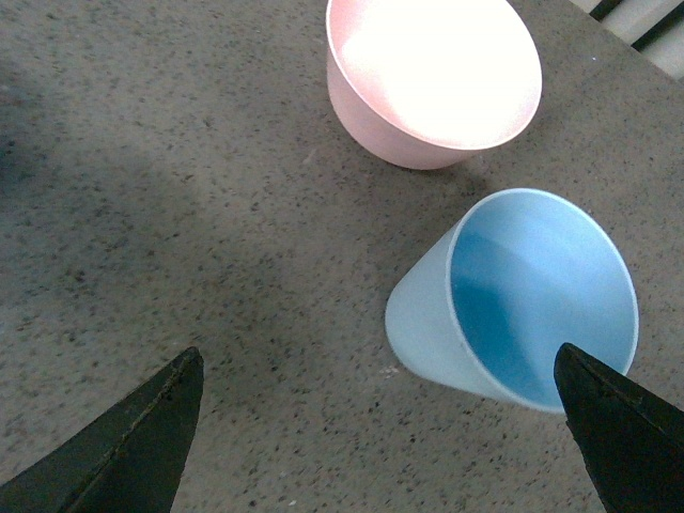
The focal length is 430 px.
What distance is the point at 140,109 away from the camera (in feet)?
0.688

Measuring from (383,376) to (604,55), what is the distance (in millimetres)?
324

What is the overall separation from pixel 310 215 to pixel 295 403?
92 millimetres

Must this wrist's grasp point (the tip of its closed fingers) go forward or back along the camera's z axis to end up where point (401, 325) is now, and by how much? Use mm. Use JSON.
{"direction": "forward", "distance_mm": 84}

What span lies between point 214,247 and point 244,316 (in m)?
0.036

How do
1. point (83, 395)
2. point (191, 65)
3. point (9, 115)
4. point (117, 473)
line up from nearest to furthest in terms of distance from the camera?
point (117, 473) → point (83, 395) → point (9, 115) → point (191, 65)

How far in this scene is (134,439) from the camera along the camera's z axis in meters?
0.070

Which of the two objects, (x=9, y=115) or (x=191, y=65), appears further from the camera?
(x=191, y=65)

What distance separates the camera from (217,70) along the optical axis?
0.755 feet

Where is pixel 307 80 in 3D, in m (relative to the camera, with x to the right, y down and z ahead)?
(-0.020, -0.105, 0.245)

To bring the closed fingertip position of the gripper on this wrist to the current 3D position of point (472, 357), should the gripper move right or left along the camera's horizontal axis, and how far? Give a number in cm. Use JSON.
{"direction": "right", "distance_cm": 3.1}

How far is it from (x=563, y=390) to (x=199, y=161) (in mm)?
184

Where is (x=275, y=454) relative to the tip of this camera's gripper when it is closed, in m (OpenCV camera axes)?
(-0.036, 0.059, 0.079)

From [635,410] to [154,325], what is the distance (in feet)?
0.556

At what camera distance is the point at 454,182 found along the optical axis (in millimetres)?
253

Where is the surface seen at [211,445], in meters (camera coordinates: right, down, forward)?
(-0.054, 0.075, 0.173)

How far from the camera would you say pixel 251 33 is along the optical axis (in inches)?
9.62

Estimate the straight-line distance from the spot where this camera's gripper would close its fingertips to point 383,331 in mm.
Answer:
112

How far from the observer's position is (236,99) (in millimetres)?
227

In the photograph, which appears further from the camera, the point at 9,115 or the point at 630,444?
the point at 9,115

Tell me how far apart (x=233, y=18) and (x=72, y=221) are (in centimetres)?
14.7

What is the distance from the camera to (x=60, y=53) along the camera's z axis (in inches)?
8.14

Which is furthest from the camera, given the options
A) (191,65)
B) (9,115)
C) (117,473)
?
(191,65)

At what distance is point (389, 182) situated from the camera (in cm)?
24.0

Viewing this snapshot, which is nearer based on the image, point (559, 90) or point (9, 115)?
point (9, 115)

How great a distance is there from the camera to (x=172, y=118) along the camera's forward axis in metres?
0.213

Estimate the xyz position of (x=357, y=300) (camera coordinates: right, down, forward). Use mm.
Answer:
(7, 20, 212)
